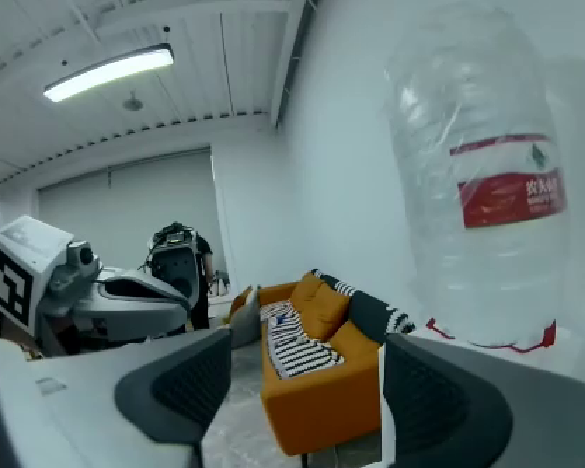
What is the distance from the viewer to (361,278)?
50.83 inches

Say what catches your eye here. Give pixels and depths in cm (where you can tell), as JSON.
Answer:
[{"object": "orange sofa", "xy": [326, 398], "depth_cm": 69.2}, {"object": "water bottle", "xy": [480, 199]}]

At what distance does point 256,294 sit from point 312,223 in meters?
0.976

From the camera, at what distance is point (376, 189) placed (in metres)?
0.994

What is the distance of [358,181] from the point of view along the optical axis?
3.791 feet

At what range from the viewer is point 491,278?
0.655 ft

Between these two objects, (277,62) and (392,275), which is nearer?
(392,275)

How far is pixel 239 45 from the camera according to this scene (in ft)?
5.175

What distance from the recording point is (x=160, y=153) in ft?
9.199

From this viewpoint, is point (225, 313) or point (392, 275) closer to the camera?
point (392, 275)

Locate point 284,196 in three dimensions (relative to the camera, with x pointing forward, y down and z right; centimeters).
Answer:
(290.4, -51.4, -11.9)

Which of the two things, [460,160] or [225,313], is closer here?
[460,160]

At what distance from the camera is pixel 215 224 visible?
2981mm

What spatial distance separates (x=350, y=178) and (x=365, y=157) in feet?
0.737

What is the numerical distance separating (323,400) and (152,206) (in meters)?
3.260

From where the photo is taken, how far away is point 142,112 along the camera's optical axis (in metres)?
2.201

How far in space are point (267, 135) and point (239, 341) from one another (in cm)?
270.3

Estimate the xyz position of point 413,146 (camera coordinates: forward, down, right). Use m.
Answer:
(0.270, -0.129, 0.176)
